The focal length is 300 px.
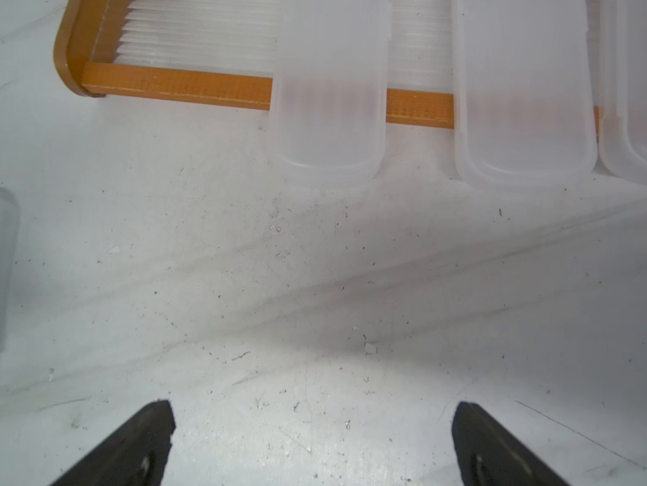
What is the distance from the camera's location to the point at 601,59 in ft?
0.73

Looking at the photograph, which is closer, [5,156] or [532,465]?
[532,465]

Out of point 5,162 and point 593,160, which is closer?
point 593,160

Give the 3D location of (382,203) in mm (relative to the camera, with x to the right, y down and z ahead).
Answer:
(43, -27, 220)

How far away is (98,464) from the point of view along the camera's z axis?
0.07 metres

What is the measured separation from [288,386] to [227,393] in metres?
0.04

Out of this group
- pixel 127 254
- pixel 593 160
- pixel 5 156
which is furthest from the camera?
pixel 5 156

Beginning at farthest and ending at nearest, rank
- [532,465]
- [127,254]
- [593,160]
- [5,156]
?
[5,156]
[127,254]
[593,160]
[532,465]

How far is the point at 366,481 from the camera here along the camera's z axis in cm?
18.5

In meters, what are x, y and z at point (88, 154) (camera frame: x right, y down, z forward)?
(-0.193, -0.068, 0.240)

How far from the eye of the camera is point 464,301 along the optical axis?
8.03 inches

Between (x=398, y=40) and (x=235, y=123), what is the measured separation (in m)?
0.14

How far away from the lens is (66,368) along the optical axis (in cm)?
20.7

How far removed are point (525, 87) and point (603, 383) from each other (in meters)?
0.18

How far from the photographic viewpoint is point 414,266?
0.21m

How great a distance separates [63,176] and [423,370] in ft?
1.02

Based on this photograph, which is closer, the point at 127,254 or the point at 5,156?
the point at 127,254

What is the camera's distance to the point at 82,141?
0.24 m

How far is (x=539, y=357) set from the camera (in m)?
0.20

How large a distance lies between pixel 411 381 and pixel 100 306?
228mm

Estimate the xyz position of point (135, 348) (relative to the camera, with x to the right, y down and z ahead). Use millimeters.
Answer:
(-135, 70, 207)

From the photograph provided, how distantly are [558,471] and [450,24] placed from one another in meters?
0.30

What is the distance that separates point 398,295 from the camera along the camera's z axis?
20.6cm
